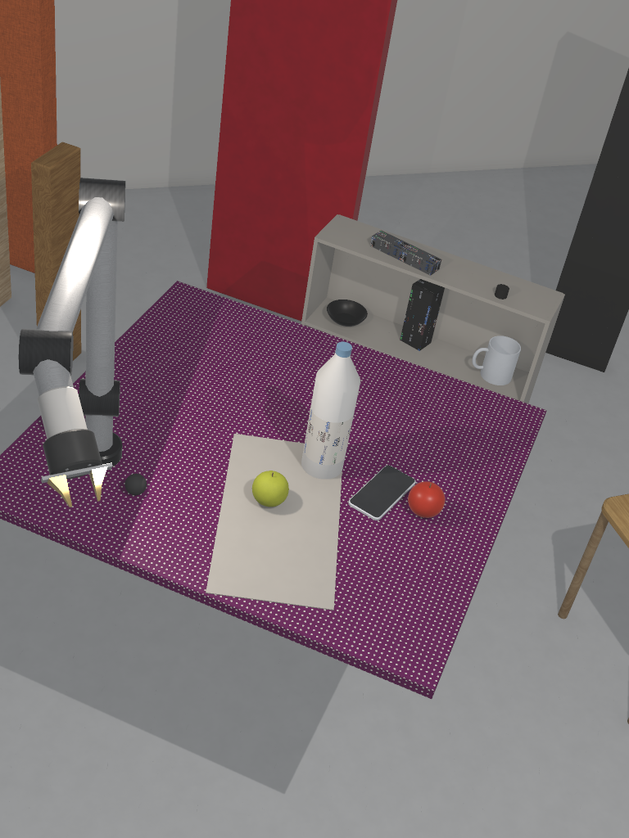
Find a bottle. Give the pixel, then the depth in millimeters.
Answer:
(331,415), 2161 millimeters

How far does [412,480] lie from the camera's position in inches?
90.38

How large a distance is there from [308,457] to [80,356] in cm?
181.4

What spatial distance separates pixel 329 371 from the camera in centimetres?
212.2

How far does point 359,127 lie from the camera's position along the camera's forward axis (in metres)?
3.641

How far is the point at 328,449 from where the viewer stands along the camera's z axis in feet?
7.280

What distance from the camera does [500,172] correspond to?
539.7 cm

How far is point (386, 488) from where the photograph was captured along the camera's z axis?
226.8 centimetres

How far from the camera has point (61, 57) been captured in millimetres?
4309

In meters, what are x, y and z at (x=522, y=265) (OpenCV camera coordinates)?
(0.897, -0.663, 4.737)

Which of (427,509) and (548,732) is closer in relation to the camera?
(427,509)

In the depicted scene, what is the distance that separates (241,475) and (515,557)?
1405 mm

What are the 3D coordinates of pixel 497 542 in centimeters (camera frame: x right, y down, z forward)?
(57.1, 38.7, 342.0)

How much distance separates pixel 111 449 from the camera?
220.6cm

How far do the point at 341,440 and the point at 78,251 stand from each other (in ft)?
2.263

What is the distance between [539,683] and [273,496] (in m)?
1.261

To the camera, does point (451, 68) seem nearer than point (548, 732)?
No

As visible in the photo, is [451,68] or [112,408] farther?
[451,68]
